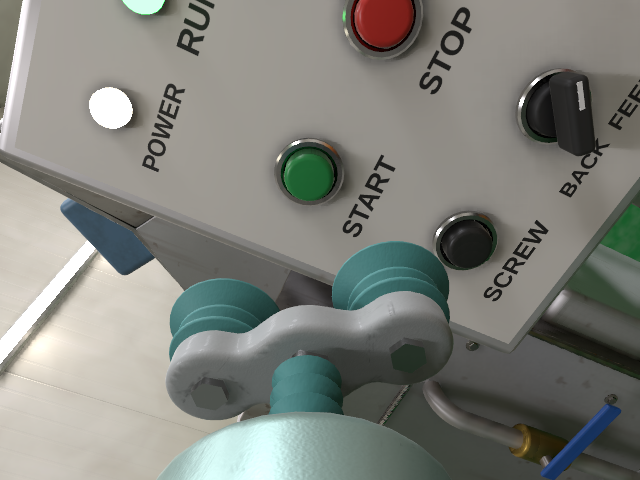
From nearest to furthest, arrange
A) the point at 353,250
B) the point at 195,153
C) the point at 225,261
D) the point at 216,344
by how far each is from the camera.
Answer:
the point at 216,344
the point at 195,153
the point at 353,250
the point at 225,261

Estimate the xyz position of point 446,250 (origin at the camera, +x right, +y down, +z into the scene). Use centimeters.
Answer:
(6.8, 0.6, 25.0)

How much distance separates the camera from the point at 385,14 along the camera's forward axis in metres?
0.198

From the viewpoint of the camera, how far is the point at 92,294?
319.8 centimetres

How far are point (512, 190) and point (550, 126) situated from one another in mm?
38

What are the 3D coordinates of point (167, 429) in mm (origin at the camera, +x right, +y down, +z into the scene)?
(-882, 1096, 2672)

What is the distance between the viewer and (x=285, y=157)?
0.232 m

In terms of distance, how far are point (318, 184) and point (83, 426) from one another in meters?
2.786

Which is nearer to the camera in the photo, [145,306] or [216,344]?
[216,344]

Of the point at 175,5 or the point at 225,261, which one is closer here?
the point at 175,5

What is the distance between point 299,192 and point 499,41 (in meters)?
0.117

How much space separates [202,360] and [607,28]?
9.02 inches

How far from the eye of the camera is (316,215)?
0.823ft

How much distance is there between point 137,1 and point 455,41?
14.3cm

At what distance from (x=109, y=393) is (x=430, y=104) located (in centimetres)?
294.0

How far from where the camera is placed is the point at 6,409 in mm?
2387

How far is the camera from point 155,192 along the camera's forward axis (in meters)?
0.244

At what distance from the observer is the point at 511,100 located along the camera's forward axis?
0.226 meters

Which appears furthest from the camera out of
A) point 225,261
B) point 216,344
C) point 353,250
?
point 225,261

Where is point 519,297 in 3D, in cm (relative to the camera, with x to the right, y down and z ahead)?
(11.9, 3.4, 27.6)

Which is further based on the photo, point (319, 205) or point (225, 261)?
point (225, 261)

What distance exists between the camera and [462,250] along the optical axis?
247 mm

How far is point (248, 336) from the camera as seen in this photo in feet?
0.369
